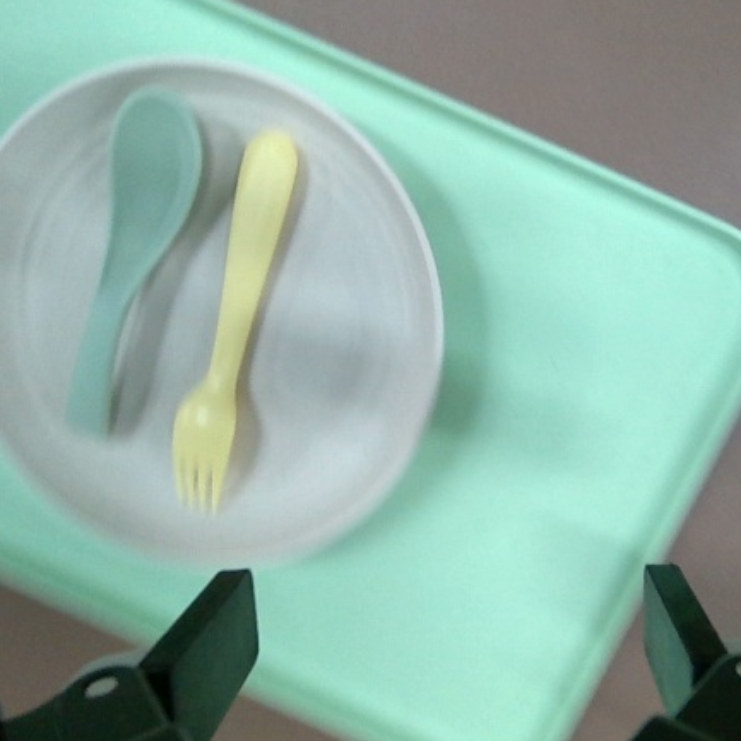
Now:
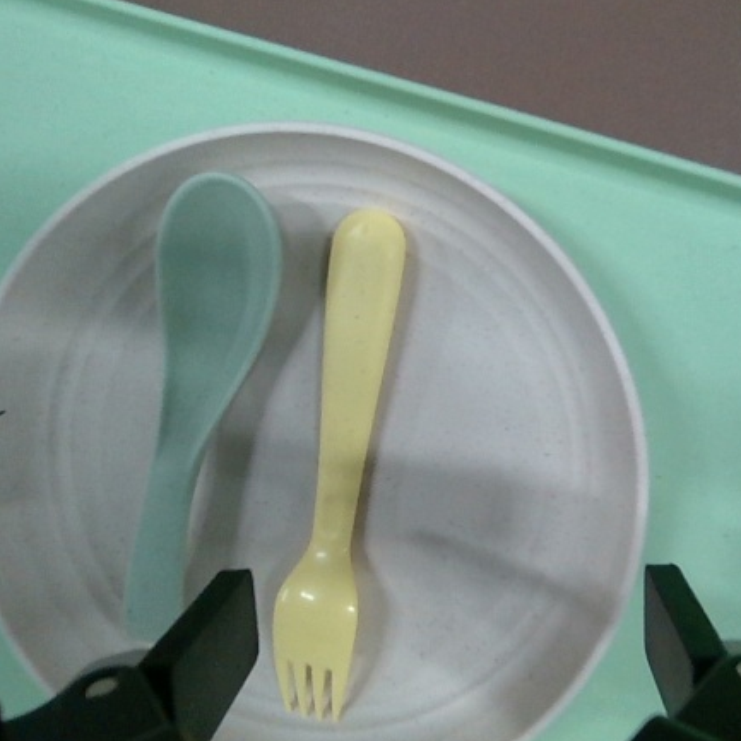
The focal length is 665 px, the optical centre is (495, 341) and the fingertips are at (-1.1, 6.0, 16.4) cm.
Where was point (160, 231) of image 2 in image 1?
[113, 129]
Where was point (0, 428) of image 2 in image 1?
out of view
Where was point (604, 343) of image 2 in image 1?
[421, 250]
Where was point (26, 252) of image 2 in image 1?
[11, 130]
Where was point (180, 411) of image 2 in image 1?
[117, 267]
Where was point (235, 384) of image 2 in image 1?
[161, 251]
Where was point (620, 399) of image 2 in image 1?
[429, 293]
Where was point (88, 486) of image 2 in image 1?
[46, 316]
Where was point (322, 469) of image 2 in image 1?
[220, 325]
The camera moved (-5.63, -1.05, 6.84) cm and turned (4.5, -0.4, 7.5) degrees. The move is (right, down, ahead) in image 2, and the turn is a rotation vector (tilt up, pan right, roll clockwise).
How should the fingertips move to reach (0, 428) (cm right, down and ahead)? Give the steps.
In image 1: out of view, so can't triangulate
Estimated depth ≈ 19.7 cm
Right of the camera ≈ -14.9 cm
Down from the camera ≈ 2.6 cm
Offset = (right, down, depth) − fingertips = (-14.9, 2.6, 19.7) − (-1.1, 6.0, 16.4) = (-13.8, -3.4, 3.3) cm
Between the fingers? no
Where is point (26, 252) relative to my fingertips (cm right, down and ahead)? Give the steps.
In image 1: (11, 130)
Lens distortion: small, but there's too little parallax to triangulate reliably
Estimated depth ≈ 18.5 cm
Right of the camera ≈ -13.2 cm
Down from the camera ≈ -2.5 cm
Offset = (right, down, depth) − fingertips = (-13.2, -2.5, 18.5) − (-1.1, 6.0, 16.4) = (-12.1, -8.5, 2.1) cm
Between the fingers? no
